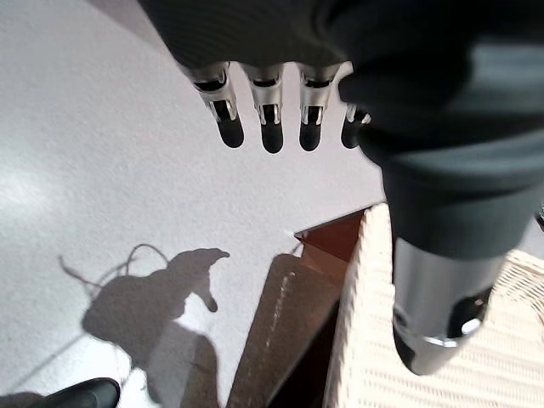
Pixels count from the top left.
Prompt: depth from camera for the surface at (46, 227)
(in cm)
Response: 46.6 centimetres.

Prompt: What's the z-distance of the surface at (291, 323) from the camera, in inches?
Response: 24.1 inches.

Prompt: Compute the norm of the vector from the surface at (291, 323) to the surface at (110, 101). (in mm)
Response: 651 millimetres.

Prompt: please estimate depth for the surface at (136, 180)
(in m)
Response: 0.564 metres.

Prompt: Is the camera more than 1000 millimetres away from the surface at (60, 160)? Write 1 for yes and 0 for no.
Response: 0

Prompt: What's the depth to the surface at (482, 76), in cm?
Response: 4.5 centimetres.

